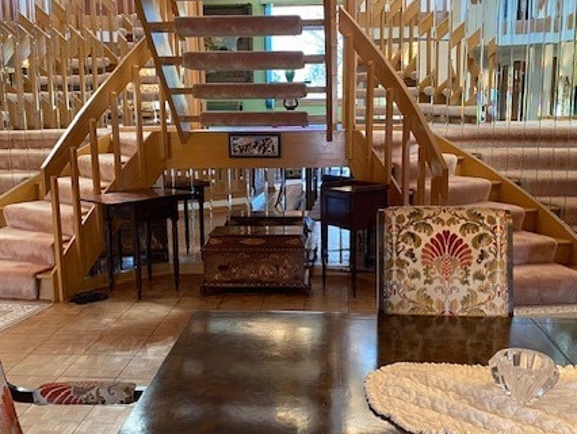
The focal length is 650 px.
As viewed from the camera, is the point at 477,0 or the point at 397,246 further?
the point at 477,0

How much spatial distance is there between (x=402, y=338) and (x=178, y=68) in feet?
13.8

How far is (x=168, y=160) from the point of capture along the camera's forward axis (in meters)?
5.28

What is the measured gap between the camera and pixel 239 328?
1702 millimetres

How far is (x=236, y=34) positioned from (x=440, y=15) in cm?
234

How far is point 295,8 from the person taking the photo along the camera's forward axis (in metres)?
9.67

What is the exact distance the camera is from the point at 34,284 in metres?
4.50

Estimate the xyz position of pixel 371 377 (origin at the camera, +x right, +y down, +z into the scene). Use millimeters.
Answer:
(179, 344, 1376)

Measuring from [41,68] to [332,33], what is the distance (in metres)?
3.67

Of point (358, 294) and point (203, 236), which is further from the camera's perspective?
point (203, 236)

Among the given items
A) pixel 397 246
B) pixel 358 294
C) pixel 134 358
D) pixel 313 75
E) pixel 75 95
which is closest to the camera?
pixel 397 246

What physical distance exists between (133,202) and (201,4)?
3380mm

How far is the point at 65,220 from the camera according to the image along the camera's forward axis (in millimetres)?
4968

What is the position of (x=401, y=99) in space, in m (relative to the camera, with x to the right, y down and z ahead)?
(0.82, -0.84, 4.65)

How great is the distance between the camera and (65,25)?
6.85 m

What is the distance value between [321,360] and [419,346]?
27 centimetres

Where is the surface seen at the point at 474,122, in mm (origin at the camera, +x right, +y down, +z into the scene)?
(1635, -825, 5662)

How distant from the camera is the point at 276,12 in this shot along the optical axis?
9.67 meters

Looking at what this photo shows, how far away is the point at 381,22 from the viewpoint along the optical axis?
21.5 feet

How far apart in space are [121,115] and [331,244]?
8.44 ft

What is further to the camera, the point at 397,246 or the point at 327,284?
the point at 327,284

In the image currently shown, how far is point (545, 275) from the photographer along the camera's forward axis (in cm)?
435

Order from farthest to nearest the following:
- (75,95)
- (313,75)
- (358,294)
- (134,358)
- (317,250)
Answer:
(313,75)
(75,95)
(317,250)
(358,294)
(134,358)
